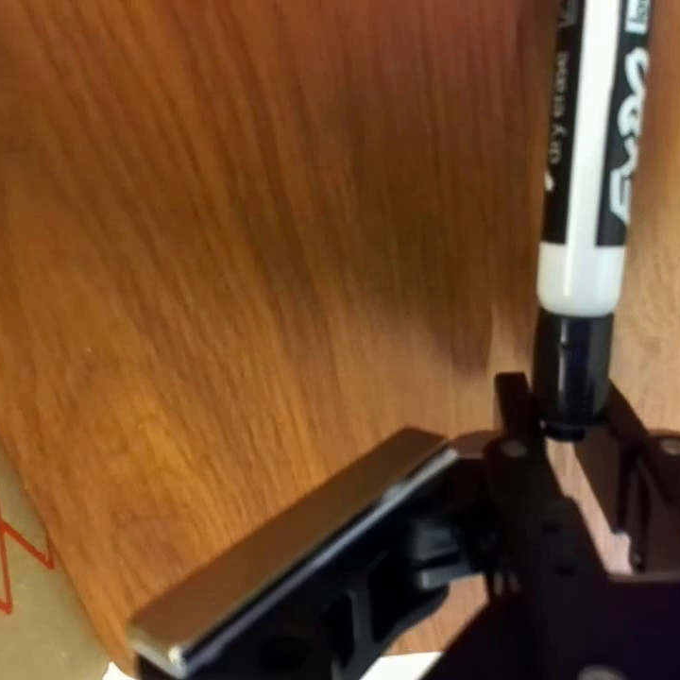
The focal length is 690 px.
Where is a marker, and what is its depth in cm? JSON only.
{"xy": [599, 74], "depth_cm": 12.5}
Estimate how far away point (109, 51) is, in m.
0.151
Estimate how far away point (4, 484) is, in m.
0.202
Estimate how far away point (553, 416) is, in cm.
15.3
